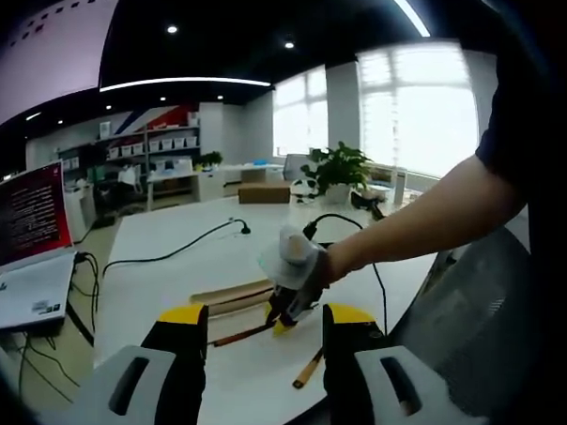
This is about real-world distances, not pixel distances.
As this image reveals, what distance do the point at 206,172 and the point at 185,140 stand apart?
2802mm

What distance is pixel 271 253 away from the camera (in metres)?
0.239

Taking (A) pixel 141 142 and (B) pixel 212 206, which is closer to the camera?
(B) pixel 212 206

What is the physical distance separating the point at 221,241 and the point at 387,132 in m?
2.484

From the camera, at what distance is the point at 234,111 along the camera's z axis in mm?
5416

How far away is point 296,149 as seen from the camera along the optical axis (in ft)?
12.726

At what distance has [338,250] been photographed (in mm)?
269

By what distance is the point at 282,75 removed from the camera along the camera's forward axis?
12.099ft

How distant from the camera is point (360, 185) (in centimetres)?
115.1

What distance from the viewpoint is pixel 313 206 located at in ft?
3.558

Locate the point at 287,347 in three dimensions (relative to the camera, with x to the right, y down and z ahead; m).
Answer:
(0.010, 0.232, 0.283)

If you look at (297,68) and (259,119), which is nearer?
(297,68)

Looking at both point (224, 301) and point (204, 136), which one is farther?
point (204, 136)

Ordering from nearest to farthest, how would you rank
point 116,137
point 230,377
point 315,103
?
1. point 230,377
2. point 315,103
3. point 116,137

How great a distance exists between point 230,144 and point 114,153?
3592 millimetres

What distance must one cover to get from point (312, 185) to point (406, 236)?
0.893m

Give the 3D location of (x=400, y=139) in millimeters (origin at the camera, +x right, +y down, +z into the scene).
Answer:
(1484, -921, 2061)

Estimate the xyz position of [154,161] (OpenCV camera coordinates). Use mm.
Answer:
(-3529, -1420, 4486)

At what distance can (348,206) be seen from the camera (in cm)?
109.0

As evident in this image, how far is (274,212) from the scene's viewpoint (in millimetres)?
981

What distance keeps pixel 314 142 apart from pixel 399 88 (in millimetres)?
1853

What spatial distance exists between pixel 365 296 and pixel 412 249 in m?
0.249

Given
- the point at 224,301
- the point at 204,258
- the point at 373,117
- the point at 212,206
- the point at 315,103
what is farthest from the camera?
the point at 315,103
